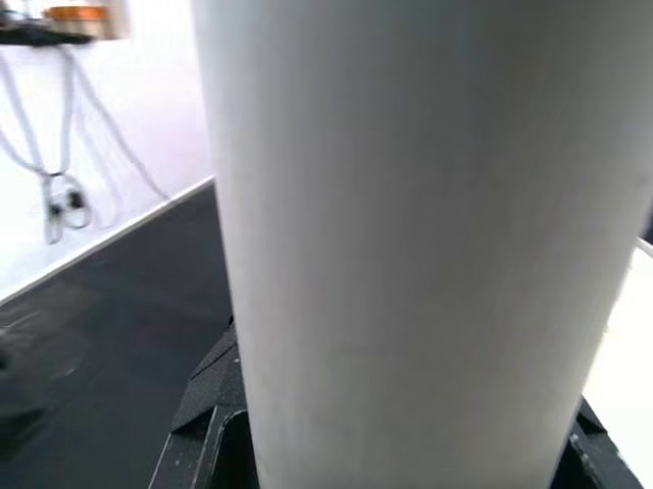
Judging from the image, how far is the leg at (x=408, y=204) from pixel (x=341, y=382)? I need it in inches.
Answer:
1 in.
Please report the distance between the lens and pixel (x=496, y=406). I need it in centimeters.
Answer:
5 cm.
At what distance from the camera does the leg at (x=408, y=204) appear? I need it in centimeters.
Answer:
4 cm.
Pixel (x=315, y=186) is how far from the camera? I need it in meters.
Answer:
0.05 m.
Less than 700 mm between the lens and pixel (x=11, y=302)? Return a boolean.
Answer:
True
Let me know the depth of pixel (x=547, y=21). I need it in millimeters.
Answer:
38 mm.
